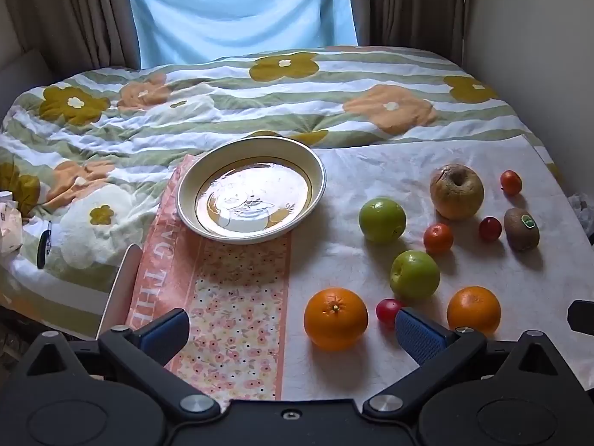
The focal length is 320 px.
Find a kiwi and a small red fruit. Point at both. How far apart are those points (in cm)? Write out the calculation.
Kiwi: at (521, 227), depth ≈ 32.9 cm
Small red fruit: at (387, 309), depth ≈ 30.1 cm
Offset in the image plane ≈ 21.3 cm
Depth offset = 32.9 - 30.1 = 2.8 cm
Total distance = sqrt(offset in the image plane^2 + depth offset^2) = sqrt(21.3^2 + 2.8^2) = 21.5 cm
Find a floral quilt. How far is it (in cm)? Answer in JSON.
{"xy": [86, 152], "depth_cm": 91.0}
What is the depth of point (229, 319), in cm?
33.1
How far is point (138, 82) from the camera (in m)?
1.171
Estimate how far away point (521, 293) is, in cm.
30.9
